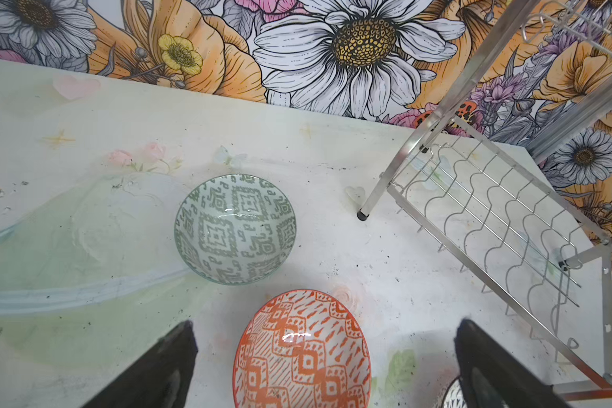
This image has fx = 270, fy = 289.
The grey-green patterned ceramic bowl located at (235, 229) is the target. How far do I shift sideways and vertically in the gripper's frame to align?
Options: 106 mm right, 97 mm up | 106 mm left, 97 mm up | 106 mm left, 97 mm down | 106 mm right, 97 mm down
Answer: 106 mm left, 97 mm down
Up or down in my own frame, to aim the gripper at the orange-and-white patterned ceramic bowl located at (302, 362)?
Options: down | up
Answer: down
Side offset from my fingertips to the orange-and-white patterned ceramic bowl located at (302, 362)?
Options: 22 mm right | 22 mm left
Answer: 22 mm left
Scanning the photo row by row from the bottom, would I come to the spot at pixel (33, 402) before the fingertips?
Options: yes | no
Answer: yes
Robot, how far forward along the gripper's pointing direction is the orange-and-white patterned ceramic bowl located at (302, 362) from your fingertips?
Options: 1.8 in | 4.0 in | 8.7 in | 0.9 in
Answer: 4.0 in
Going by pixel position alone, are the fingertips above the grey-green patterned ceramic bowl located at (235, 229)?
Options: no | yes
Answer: no
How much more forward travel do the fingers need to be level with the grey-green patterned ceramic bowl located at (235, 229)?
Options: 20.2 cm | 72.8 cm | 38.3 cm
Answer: 20.2 cm
